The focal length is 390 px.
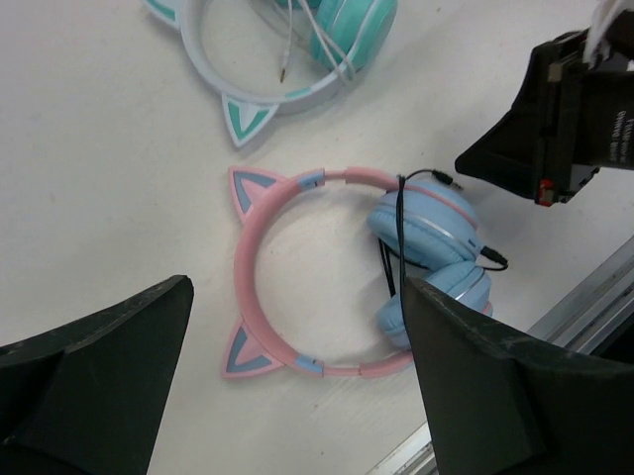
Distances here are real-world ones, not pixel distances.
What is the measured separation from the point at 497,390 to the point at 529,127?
24.6cm

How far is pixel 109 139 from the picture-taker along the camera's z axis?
13.83 inches

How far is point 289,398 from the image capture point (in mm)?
327

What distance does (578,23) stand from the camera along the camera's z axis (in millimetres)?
414

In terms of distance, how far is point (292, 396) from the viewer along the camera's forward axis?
32.8 centimetres

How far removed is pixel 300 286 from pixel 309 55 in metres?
0.224

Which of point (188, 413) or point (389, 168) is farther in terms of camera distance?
point (389, 168)

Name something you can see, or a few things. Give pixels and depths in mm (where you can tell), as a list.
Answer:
- black cable (398,223)
- metal rail (584,297): 361 mm
- pink band (243,267)

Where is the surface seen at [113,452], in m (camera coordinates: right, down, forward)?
(-0.048, 0.052, 0.094)

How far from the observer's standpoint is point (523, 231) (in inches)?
14.53

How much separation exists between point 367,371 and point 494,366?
259 mm

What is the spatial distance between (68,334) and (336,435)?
0.943ft

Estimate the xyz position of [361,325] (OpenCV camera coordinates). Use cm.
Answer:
(4.5, 7.4, 34.2)

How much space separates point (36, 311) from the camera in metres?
0.322

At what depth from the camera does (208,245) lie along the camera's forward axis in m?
0.343

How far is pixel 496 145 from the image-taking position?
29.2 centimetres

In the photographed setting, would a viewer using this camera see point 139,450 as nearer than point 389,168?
Yes

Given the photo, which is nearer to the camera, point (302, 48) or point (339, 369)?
point (339, 369)
